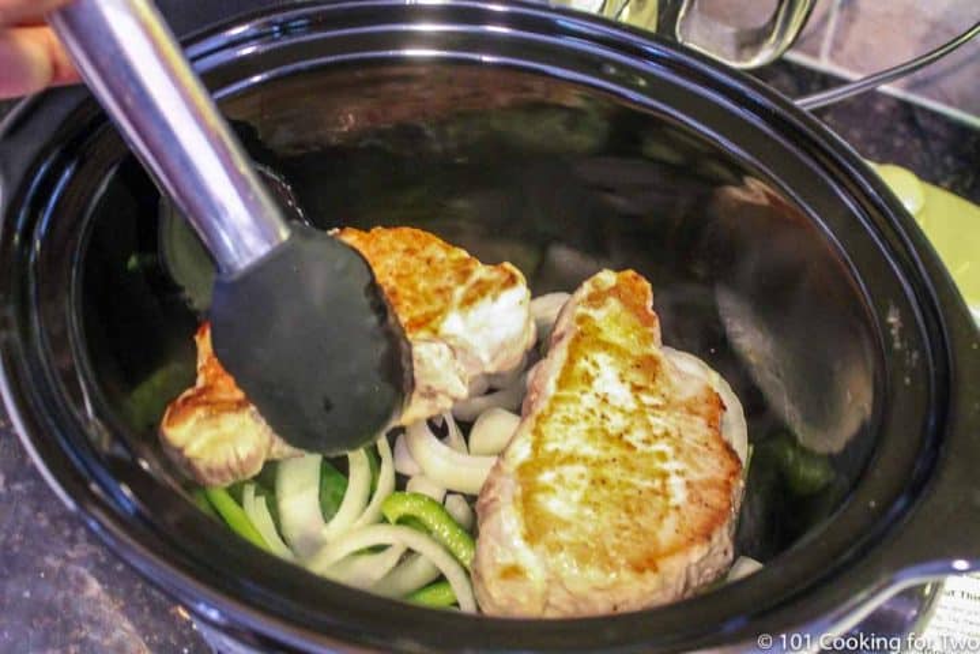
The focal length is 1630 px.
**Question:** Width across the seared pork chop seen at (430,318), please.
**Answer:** roughly 0.070 m

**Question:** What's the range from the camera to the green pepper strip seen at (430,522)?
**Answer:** roughly 0.547 m

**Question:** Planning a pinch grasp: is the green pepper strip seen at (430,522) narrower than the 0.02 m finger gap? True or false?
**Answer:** true

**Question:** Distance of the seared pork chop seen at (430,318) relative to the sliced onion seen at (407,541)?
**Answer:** roughly 0.077 m

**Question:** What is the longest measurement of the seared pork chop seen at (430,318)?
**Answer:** roughly 0.136 m

